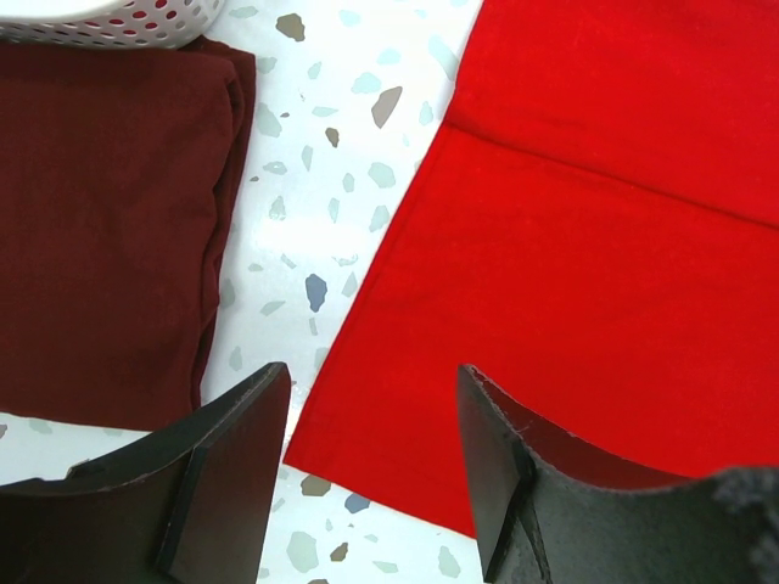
### If this photo were placed immediately to the left of another photo, would the white basket @ (79,23) be closer to the join than to this photo's outer edge? Format: JSON
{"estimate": "no"}

### To tow the white basket @ (79,23) closer to the centre of the photo, which side of it should the rope be tied to, right or left? Format: JSON
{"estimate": "right"}

